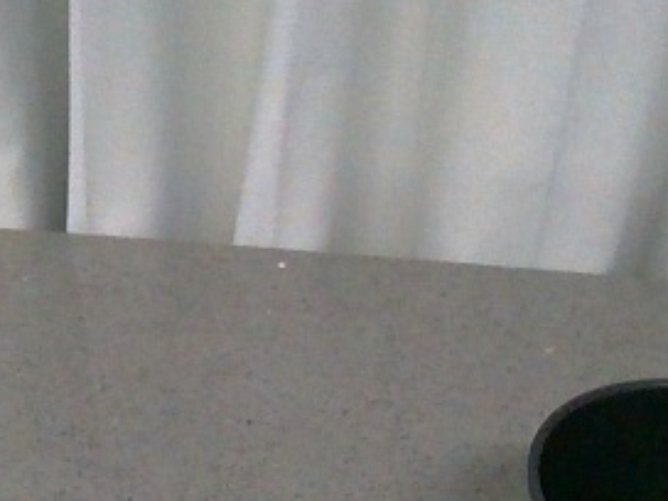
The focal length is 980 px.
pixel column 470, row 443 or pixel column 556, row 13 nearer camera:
Pixel column 470, row 443
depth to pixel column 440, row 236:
74.9 cm
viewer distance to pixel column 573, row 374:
61.4 cm
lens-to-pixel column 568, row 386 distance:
59.9 cm
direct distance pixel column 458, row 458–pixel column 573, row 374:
12.4 cm
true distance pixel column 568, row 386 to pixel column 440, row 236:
18.6 cm
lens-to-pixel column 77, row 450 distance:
50.7 cm
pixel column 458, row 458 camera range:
52.6 cm
